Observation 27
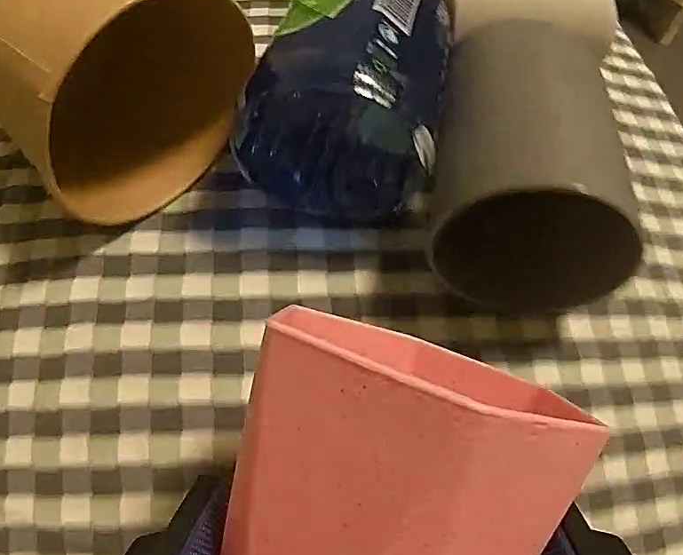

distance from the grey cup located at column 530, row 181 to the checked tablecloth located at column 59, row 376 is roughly 6 inches
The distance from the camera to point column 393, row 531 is 3 inches.
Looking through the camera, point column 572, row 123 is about 6 inches away.
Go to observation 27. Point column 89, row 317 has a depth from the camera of 7 inches.
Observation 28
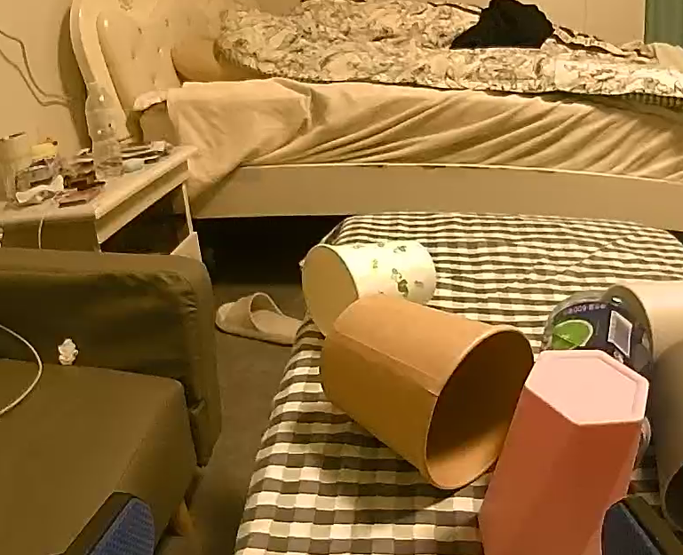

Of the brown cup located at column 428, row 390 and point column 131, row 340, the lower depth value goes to the brown cup located at column 428, row 390.
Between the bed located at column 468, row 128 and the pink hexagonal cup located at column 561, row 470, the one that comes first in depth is the pink hexagonal cup.
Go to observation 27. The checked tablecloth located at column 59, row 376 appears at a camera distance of 6 inches.
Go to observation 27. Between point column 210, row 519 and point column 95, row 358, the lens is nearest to point column 210, row 519.
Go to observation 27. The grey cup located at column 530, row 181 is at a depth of 6 inches.
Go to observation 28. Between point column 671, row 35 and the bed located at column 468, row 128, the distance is 79 inches.
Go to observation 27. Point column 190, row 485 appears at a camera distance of 6 inches.
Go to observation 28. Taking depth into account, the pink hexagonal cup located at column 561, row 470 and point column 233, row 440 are 35 inches apart.
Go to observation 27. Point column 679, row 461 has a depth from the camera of 7 inches.
